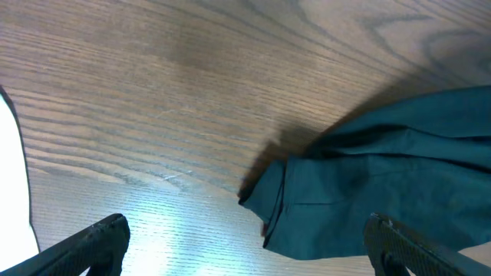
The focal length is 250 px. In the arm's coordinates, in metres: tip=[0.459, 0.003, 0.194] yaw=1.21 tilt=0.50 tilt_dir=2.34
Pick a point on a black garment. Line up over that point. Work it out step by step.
Black garment: pixel (400, 165)
Going straight down, the gripper lands at: (207, 165)
Gap right in the image ≈ 0.251 m
Gap up in the image ≈ -0.002 m
Image right, in the arm's axes = (cos(yaw), sin(yaw)) = (cos(1.21), sin(1.21)) = (0.353, 0.936)
Image up, in the arm's axes = (-sin(yaw), cos(yaw)) = (-0.936, 0.353)
Move = gap right · image right + gap up · image up = 0.251 · (0.353, 0.936) + (-0.002) · (-0.936, 0.353) = (0.090, 0.234) m
Goal = tip + move = (0.459, 0.003) + (0.090, 0.234) = (0.549, 0.237) m
Length of the move = √(0.090² + 0.234²) = 0.251 m
Lined up already (within 0.02 m)? 0.251 ≥ 0.02, so no
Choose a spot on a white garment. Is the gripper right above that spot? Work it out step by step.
White garment: pixel (18, 238)
Going straight down, the gripper lands at: (207, 165)
Gap right in the image ≈ -0.190 m
Gap up in the image ≈ -0.073 m
Image right, in the arm's axes = (cos(yaw), sin(yaw)) = (cos(1.21), sin(1.21)) = (0.353, 0.936)
Image up, in the arm's axes = (-sin(yaw), cos(yaw)) = (-0.936, 0.353)
Move = gap right · image right + gap up · image up = -0.190 · (0.353, 0.936) + (-0.073) · (-0.936, 0.353) = (0.001, -0.204) m
Goal = tip + move = (0.459, 0.003) + (0.001, -0.204) = (0.460, -0.201) m
Length of the move = √(0.001² + (-0.204)²) = 0.204 m
Lined up (within 0.02 m)? 0.204 ≥ 0.02, so no
